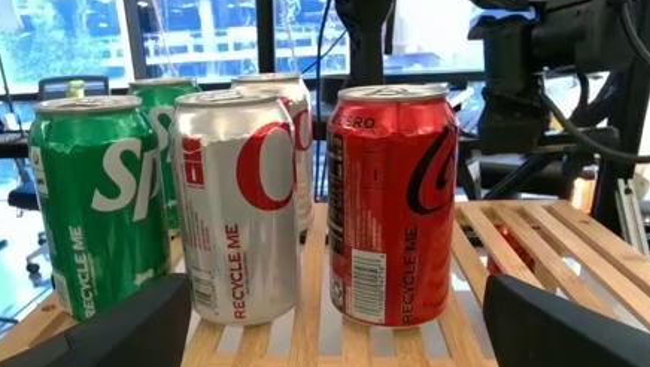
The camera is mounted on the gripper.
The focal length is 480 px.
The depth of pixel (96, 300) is ten inches.
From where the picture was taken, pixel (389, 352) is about ten inches away.
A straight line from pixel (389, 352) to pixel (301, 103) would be eight inches long.
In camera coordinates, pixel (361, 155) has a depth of nine inches.
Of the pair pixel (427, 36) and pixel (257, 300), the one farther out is pixel (427, 36).
